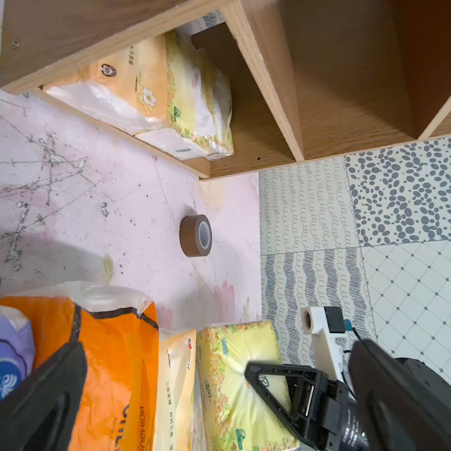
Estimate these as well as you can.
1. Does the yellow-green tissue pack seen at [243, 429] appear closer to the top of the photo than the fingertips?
no
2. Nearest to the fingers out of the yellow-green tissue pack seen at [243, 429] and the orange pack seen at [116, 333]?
orange pack
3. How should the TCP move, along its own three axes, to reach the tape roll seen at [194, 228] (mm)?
left: 33, down: 122 and forward: 268
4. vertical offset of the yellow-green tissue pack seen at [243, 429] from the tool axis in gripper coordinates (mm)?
down: 243
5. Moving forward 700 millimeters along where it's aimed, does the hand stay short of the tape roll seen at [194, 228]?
no
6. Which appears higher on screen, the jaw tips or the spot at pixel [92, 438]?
the jaw tips
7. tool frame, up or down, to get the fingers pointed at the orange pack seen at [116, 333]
down
